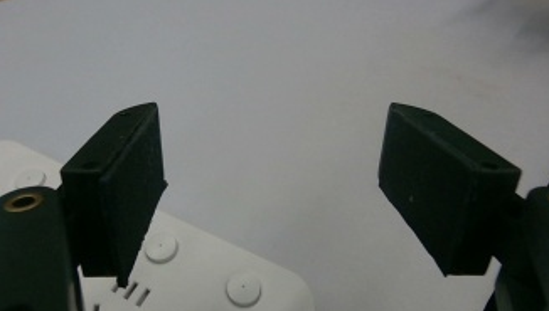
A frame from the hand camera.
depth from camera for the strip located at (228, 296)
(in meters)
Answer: Approx. 0.156 m
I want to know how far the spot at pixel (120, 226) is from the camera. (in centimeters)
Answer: Approx. 7.7 cm
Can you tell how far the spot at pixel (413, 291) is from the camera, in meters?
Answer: Approx. 0.193 m
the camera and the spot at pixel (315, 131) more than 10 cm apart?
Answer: Yes
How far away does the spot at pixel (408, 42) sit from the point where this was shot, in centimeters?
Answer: Approx. 35.9 cm
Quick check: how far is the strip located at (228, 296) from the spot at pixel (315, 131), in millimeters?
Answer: Approx. 146 mm
